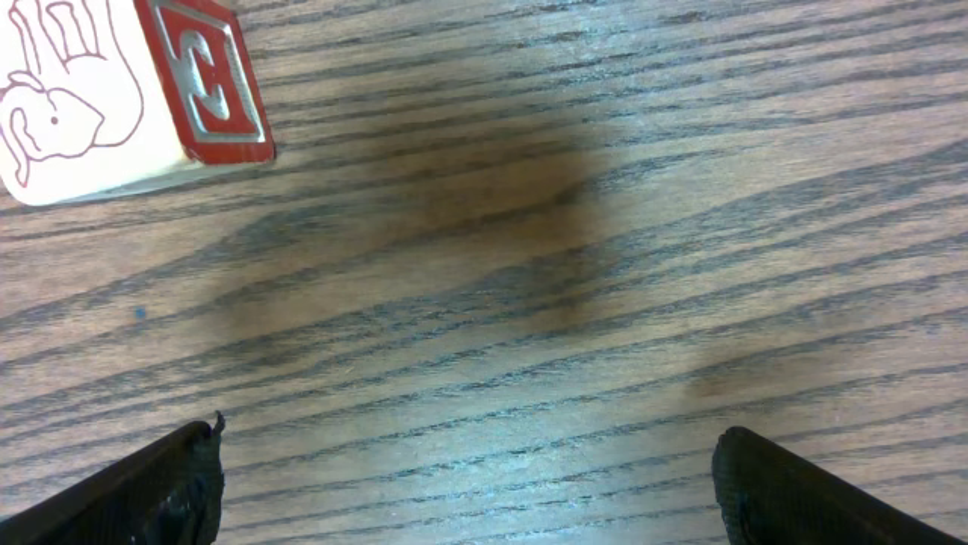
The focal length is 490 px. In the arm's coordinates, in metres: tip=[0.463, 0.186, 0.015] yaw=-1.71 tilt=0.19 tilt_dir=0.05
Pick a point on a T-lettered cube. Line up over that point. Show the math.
T-lettered cube: at (132, 114)
Spot straight below the gripper: (482, 403)
Error right in the picture ≈ -0.051 m
Error up in the picture ≈ 0.062 m
Picture right, in the arm's axes = (cos(yaw), sin(yaw)) = (cos(-1.71), sin(-1.71)) = (-0.139, -0.990)
Picture up, in the arm's axes = (-sin(yaw), cos(yaw)) = (0.990, -0.139)
Move = error right × picture right + error up × picture up = -0.051 × (-0.139, -0.990) + 0.062 × (0.990, -0.139) = (0.068, 0.042) m
Target = tip + move = (0.463, 0.186) + (0.068, 0.042) = (0.531, 0.228) m
Distance to move = √(0.068² + 0.042²) = 0.080 m
Lined up to begin with (within 0.02 m)? 0.080 ≥ 0.02, so no
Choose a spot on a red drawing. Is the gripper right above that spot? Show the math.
Red drawing: at (71, 99)
Spot straight below the gripper: (482, 403)
Error right in the picture ≈ -0.059 m
Error up in the picture ≈ 0.063 m
Picture right, in the arm's axes = (cos(yaw), sin(yaw)) = (cos(-1.71), sin(-1.71)) = (-0.139, -0.990)
Picture up, in the arm's axes = (-sin(yaw), cos(yaw)) = (0.990, -0.139)
Move = error right × picture right + error up × picture up = -0.059 × (-0.139, -0.990) + 0.063 × (0.990, -0.139) = (0.071, 0.050) m
Target = tip + move = (0.463, 0.186) + (0.071, 0.050) = (0.534, 0.236) m
Distance to move = √(0.071² + 0.050²) = 0.087 m
Lined up (within 0.02 m)? 0.087 ≥ 0.02, so no
